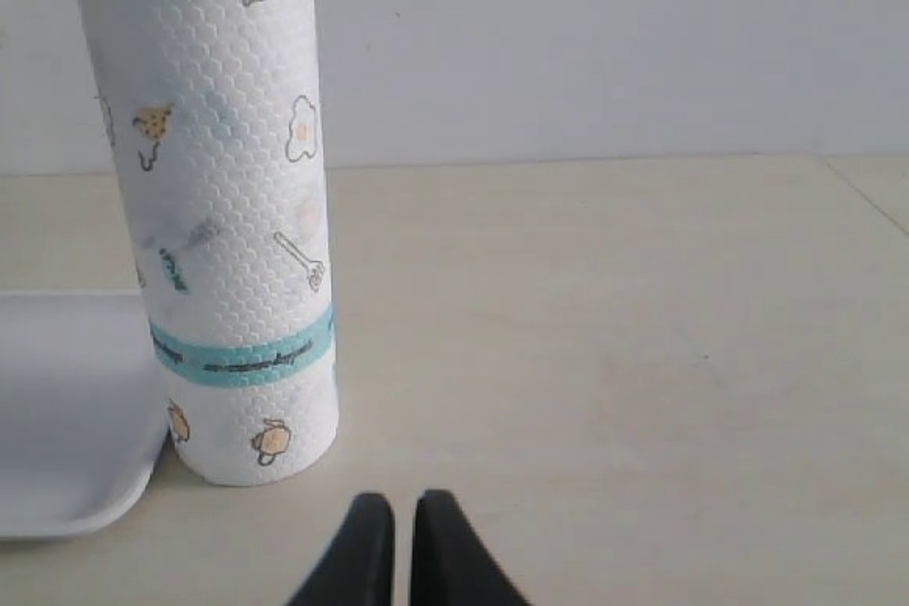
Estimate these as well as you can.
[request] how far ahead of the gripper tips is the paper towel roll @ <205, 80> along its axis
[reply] around 177 mm
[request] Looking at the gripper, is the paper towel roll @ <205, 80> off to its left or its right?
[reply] left
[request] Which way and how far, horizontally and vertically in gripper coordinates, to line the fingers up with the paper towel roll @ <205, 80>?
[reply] left by 67 mm and up by 63 mm
